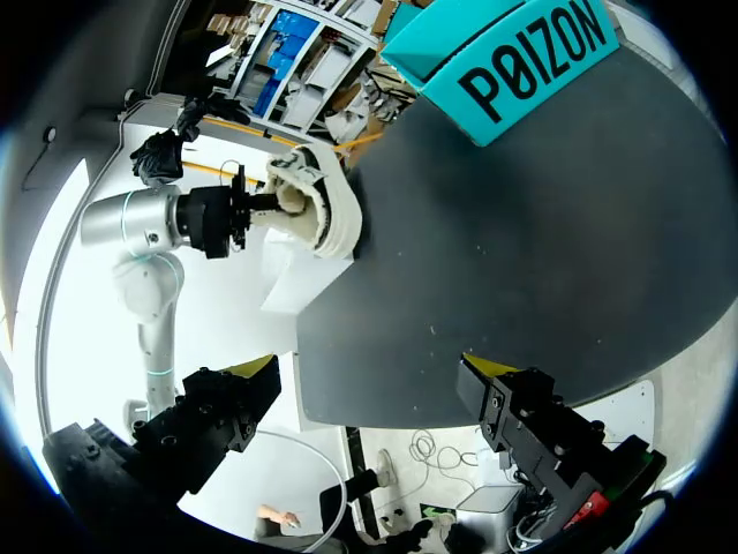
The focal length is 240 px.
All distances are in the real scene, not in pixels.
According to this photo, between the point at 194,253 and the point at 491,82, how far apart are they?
184.2 cm

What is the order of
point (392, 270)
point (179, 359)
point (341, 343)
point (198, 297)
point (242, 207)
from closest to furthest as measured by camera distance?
point (242, 207), point (392, 270), point (341, 343), point (179, 359), point (198, 297)

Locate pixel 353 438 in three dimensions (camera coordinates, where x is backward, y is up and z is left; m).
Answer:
(-1.548, -1.245, 0.129)

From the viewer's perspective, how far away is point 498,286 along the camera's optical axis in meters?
0.29

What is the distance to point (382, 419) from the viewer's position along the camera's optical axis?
0.41 meters

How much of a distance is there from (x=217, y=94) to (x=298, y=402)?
9.364ft

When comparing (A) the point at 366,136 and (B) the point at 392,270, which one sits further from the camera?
(A) the point at 366,136

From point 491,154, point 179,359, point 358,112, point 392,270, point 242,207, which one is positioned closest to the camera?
point 242,207

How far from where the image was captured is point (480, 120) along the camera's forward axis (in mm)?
281

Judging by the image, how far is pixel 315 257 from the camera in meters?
0.55

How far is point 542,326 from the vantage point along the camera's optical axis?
23.0 centimetres

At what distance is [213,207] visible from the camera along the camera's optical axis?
253mm

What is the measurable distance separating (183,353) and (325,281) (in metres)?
1.28

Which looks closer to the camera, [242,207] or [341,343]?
[242,207]

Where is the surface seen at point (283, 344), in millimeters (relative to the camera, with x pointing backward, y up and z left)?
(-1596, -497, 617)

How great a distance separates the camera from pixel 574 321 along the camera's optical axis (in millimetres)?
197

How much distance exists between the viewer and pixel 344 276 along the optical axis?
2.008 feet

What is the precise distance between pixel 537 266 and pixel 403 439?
4.816ft

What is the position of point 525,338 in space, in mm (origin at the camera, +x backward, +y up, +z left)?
(-245, -78, -187)

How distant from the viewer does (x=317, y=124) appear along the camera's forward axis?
2.35m

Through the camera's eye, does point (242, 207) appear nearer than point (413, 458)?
Yes

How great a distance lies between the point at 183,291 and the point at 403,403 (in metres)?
1.58

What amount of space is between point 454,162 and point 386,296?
0.28 metres
